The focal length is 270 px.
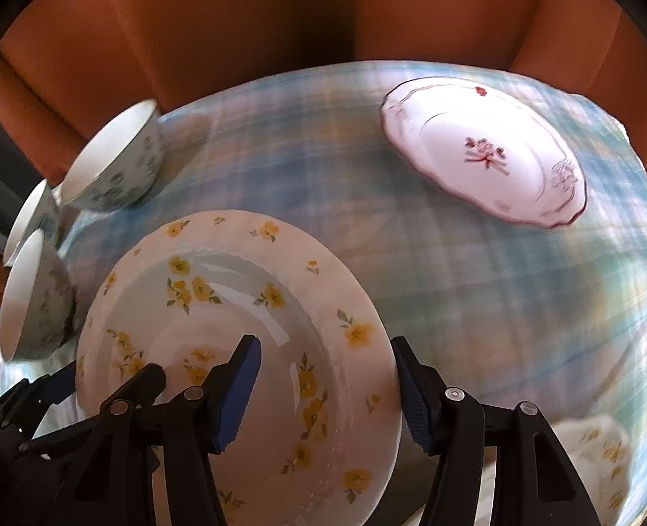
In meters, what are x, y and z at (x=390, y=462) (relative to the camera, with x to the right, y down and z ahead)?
(0.024, 0.071, 0.074)

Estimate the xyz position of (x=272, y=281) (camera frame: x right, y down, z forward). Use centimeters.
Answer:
(-2.3, 0.8, 11.7)

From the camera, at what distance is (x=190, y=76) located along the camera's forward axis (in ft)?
0.80

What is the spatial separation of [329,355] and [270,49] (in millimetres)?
322

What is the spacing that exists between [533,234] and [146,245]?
256 millimetres

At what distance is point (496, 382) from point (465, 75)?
320 mm

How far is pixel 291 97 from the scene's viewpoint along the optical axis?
242 mm

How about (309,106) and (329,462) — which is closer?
(329,462)

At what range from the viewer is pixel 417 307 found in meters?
0.14

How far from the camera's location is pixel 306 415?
0.347 feet

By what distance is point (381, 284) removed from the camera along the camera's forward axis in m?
0.15

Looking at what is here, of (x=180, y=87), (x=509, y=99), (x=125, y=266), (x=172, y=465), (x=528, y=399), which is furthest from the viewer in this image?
(x=180, y=87)

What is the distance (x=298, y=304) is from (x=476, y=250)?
0.11 m

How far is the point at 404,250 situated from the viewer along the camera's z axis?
0.503ft

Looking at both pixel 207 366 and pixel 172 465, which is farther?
pixel 207 366

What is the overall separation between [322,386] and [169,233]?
11.8 cm

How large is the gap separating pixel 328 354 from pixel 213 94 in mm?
326

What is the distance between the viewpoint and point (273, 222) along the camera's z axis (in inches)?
5.02

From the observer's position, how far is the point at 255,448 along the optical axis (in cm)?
10.4

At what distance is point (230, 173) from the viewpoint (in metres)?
0.20

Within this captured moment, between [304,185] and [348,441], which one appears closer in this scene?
[348,441]

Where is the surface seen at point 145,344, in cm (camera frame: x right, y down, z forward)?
(-11.2, 5.0, 13.6)

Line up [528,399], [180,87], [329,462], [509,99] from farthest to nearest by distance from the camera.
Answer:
[180,87] > [509,99] > [528,399] > [329,462]
